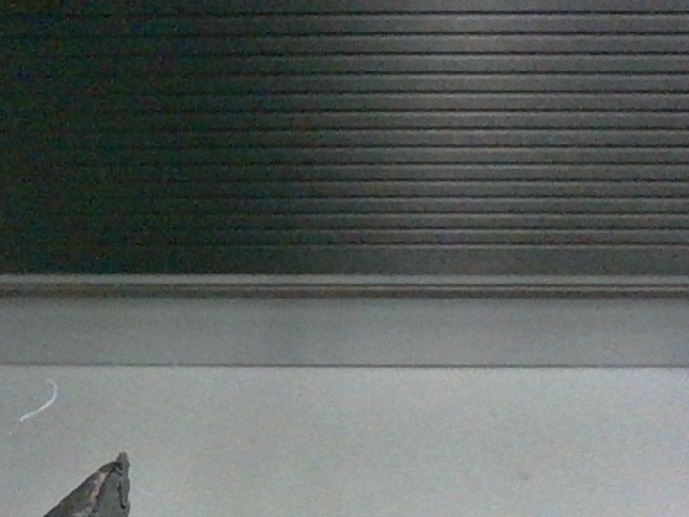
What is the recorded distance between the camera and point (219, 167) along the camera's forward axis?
913 mm

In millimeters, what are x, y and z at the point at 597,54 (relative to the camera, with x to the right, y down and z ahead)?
(294, -236, 850)

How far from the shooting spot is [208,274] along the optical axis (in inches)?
38.71

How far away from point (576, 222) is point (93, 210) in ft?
2.060

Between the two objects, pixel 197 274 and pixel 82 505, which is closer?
pixel 82 505

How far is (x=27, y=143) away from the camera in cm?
91.6

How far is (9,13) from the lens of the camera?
0.839 m

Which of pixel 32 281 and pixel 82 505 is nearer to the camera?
pixel 82 505

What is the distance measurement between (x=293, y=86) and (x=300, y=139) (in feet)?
0.212

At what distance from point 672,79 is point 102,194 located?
0.714 metres

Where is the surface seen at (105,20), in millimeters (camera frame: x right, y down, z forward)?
(-274, -271, 842)

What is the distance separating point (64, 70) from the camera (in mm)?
883

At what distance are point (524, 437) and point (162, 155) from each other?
2.064 feet

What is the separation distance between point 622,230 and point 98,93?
2.238ft

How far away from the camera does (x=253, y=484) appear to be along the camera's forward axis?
36.45 inches

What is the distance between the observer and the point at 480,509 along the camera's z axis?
87.9 centimetres

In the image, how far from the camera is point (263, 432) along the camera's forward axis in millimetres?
1028

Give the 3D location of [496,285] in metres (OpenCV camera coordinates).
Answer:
(0.208, 0.038, 0.979)

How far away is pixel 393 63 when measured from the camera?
85.9 cm

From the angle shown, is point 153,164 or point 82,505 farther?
point 153,164

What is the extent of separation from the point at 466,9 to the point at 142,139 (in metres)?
0.416
